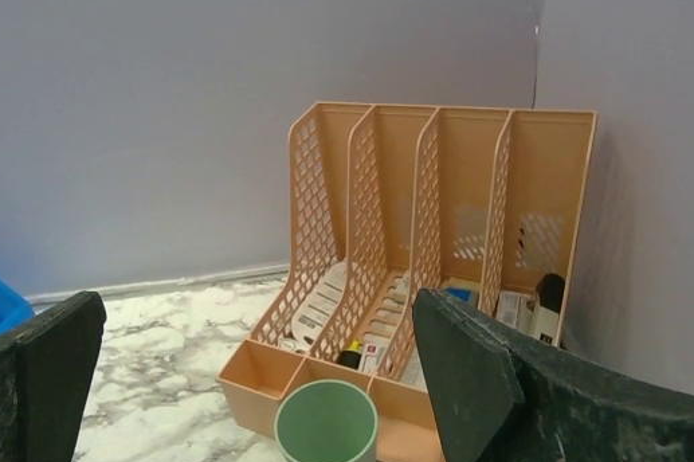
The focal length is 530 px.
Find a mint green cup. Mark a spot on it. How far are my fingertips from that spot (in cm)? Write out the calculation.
Where the fingertips would meet: pixel (257, 299), depth ≈ 14.9 cm
Mint green cup: pixel (325, 426), depth ≈ 49.9 cm
Forward = object depth − fingertip depth = 49.9 − 14.9 = 35.0 cm
Right of the fingertips ≈ 4.8 cm
Down from the fingertips ≈ 16.3 cm
Distance = √(forward² + right² + down²) = √(35.0² + 4.8² + 16.3²) = 38.9 cm
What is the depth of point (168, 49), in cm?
68.0
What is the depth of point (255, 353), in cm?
63.3
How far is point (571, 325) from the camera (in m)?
0.715
